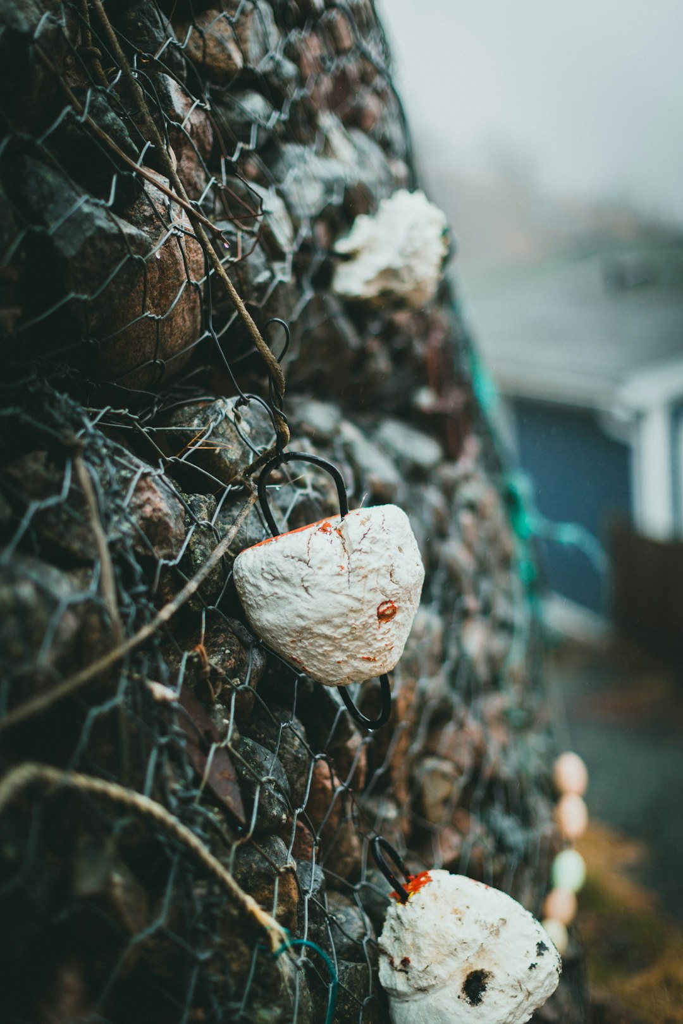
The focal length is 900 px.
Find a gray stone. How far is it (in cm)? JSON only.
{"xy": [219, 436], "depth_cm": 65.1}
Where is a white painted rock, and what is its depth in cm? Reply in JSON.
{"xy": [336, 593], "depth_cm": 55.1}
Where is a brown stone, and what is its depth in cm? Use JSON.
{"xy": [152, 299], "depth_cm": 60.3}
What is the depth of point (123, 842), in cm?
47.9
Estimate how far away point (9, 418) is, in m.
0.514
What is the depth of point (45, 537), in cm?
49.4
